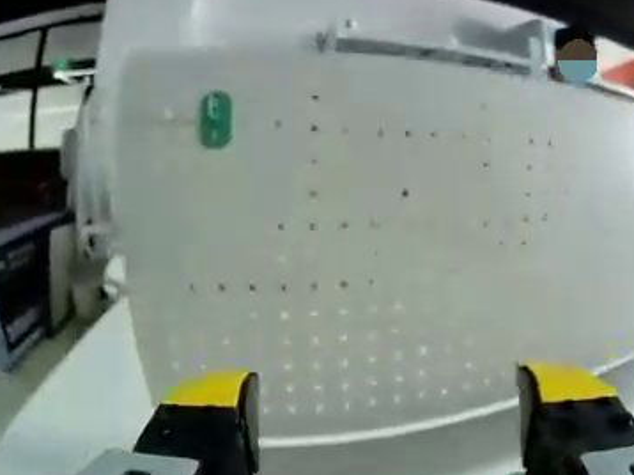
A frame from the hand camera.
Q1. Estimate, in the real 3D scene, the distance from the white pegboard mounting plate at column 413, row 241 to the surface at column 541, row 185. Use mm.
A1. The distance is about 145 millimeters.

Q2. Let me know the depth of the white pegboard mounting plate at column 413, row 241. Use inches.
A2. Depth: 12.4 inches.

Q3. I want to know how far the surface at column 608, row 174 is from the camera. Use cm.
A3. I'd say 32.7 centimeters.

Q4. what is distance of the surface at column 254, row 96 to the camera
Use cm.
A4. Somewhere near 27.8 centimeters.

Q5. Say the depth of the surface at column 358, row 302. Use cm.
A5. I'd say 32.2 centimeters.

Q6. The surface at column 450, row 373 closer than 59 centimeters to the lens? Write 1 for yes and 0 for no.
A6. 1

